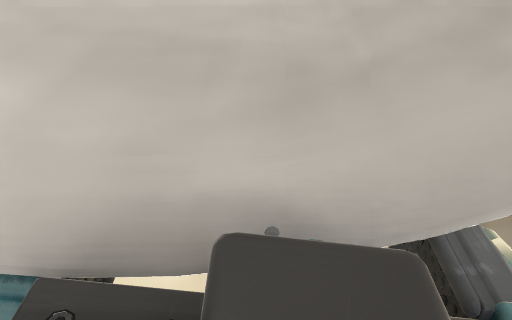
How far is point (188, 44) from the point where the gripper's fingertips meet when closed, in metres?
0.06

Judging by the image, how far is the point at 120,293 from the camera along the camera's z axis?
0.229 ft

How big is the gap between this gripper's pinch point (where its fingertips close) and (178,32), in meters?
0.08

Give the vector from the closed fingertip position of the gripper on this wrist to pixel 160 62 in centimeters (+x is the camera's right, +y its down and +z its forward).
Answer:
(-4.2, -3.7, -0.8)

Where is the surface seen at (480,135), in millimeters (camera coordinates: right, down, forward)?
(43, -5, 74)

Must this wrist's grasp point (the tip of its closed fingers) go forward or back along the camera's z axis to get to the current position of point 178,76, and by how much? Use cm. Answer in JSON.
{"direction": "back", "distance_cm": 2.1}

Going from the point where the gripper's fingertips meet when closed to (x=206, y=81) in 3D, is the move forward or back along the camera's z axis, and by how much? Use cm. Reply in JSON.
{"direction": "back", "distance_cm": 2.6}

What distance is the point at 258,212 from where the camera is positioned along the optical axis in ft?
0.26

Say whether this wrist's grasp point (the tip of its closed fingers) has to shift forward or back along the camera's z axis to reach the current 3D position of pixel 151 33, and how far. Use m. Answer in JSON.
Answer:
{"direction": "forward", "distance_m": 0.022}

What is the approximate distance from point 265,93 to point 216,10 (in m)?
0.12

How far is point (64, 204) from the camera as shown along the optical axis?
0.09 meters

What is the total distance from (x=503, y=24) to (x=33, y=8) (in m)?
0.18

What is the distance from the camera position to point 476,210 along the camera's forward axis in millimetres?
69

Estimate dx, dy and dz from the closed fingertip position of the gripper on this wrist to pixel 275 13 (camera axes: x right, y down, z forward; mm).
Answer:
(4, -72, 36)

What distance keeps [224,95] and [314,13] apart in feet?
0.26

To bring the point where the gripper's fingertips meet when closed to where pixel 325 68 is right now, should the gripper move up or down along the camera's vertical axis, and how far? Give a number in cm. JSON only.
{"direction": "up", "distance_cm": 2.7}

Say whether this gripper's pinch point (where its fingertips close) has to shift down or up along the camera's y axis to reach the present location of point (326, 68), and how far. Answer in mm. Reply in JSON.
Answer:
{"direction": "up", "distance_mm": 27}

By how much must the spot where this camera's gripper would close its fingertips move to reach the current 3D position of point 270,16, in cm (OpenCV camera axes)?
(0.2, -7.0, 3.4)

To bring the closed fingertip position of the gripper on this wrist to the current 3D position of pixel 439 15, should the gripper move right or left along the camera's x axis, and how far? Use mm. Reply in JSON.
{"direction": "right", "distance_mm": 48}

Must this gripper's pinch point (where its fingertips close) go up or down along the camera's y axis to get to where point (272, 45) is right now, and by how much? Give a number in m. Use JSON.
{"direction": "up", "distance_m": 0.044}
